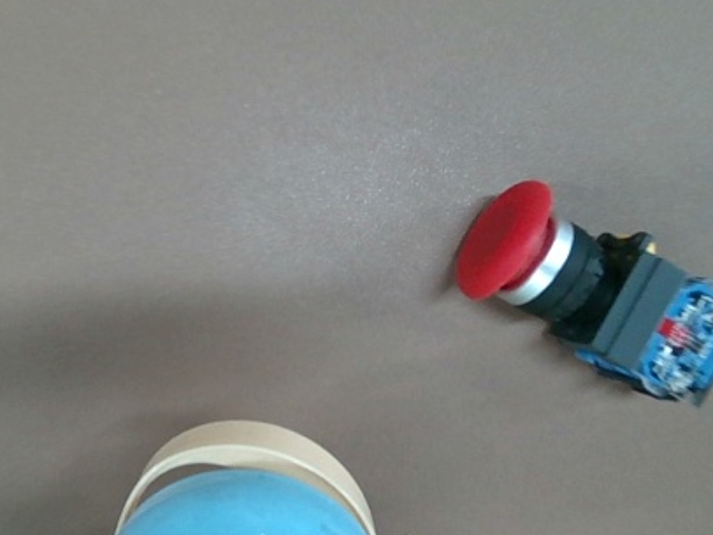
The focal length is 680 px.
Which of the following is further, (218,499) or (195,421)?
(195,421)

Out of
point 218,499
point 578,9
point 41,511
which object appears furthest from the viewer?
point 578,9

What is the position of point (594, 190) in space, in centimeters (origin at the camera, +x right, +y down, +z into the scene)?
(7.5, -2.4, 22.7)

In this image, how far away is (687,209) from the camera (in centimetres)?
23.2

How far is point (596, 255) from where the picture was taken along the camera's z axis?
19.6cm

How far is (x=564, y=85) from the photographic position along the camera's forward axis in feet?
0.736

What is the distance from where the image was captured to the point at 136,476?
0.664 feet

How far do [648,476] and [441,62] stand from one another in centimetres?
15.2

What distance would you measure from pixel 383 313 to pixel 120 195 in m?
0.089

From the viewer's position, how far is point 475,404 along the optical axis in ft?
0.724

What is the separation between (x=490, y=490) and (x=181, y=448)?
119 millimetres

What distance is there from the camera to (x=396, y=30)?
21.5cm

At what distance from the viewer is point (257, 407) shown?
20.9 cm

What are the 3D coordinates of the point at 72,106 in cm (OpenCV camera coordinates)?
(-8.5, -4.8, 19.9)

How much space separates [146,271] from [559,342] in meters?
0.133

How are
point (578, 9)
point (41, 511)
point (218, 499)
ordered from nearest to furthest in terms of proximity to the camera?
point (218, 499) → point (41, 511) → point (578, 9)

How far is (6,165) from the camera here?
0.196m

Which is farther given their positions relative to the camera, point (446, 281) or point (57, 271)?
point (446, 281)

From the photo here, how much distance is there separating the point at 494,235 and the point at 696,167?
82 millimetres

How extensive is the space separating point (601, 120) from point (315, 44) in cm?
9.4

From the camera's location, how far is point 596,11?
0.226 metres

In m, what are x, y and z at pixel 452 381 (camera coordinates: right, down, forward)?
(0.030, 0.037, 0.219)
